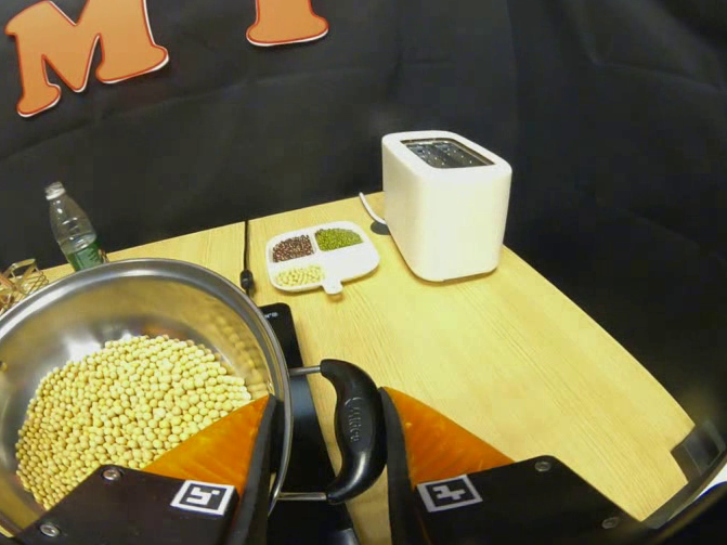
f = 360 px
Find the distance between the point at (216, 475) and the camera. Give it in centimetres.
7.9 centimetres.
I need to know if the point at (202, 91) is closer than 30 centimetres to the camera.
no
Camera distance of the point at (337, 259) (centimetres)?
Somewhere near 50.9 centimetres.
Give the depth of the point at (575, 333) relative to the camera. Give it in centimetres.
It's roughly 34.7 centimetres from the lens.
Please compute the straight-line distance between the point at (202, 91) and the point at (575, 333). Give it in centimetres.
About 76.0 centimetres, straight-line.
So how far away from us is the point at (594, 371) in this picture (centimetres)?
Around 29.9 centimetres.
